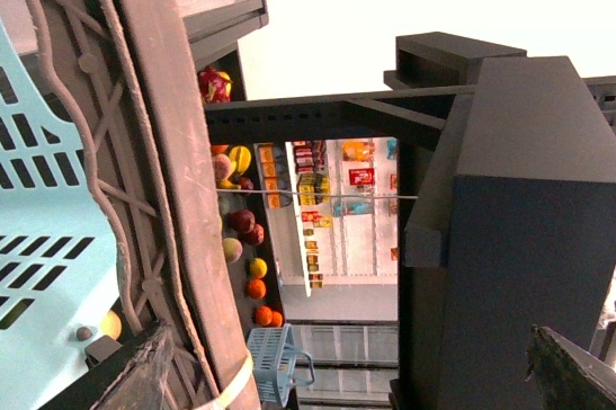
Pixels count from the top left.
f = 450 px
Input: Determine the left-right offset of the pale teal plastic lattice basket at pixel 17,250 from the fingertips.
Output: 7.8 inches to the left.
Input: How much farther forward along the gripper's pointing direction is the pale teal plastic lattice basket at pixel 17,250 than the fingertips?
Output: Approximately 6.7 inches.
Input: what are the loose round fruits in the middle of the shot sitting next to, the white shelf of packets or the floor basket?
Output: They're in a dark display stand next to the white shelf of colourful packets.
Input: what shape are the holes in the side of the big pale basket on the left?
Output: Slanted, elongated slots
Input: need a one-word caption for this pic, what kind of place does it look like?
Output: Supermarket
